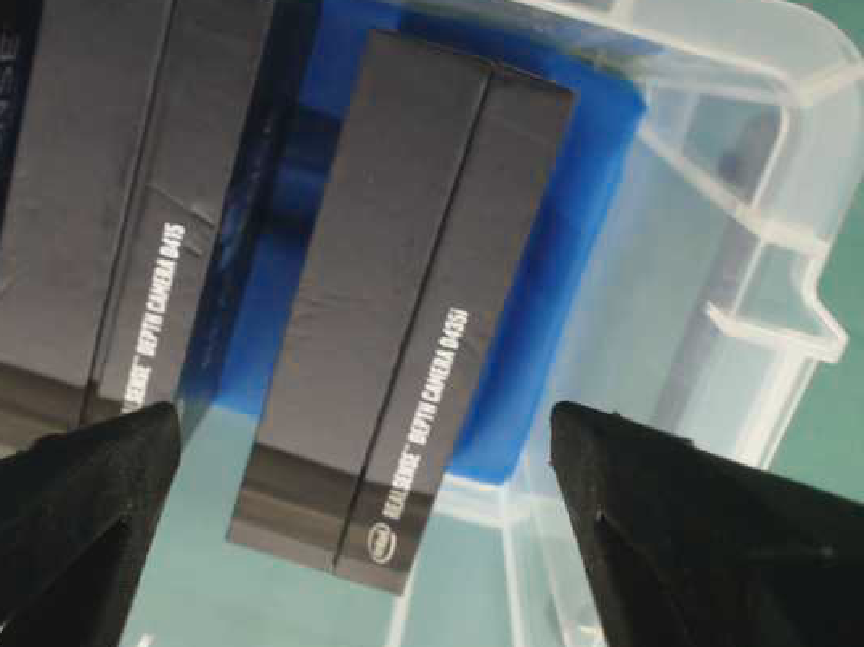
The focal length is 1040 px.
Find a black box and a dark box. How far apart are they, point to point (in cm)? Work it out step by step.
Black box: pixel (416, 101), depth ≈ 25.8 cm
Dark box: pixel (524, 114), depth ≈ 25.7 cm
Gap across the image ≈ 2.7 cm
Depth gap = 25.8 - 25.7 = 0.1 cm
Distance = √(gap across the image² + depth gap²) = √(2.7² + 0.1²) = 2.7 cm
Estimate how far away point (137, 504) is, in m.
0.147
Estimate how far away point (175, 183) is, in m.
0.268
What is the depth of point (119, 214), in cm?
27.2
